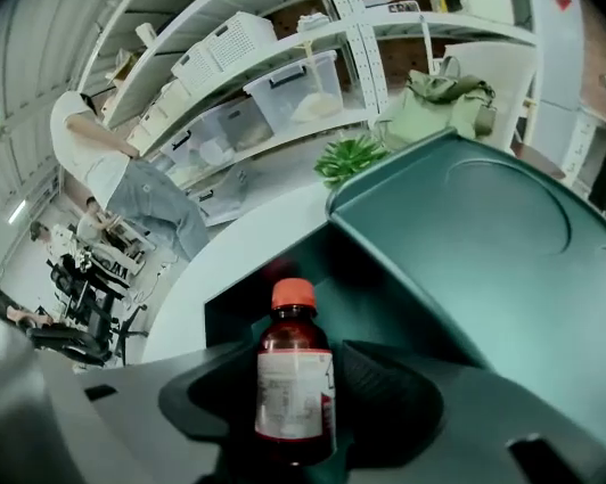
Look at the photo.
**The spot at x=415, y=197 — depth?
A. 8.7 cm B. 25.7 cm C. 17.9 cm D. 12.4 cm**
A

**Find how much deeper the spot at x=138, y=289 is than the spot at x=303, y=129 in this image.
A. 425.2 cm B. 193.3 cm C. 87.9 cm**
C

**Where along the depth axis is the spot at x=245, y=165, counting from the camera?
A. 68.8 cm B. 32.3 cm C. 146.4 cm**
C

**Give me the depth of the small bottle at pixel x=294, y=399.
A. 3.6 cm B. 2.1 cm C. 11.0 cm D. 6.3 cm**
D

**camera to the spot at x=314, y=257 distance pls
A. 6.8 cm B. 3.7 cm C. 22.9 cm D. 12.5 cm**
D

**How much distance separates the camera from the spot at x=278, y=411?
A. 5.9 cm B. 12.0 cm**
A

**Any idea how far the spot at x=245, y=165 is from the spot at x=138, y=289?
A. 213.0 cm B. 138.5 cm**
A

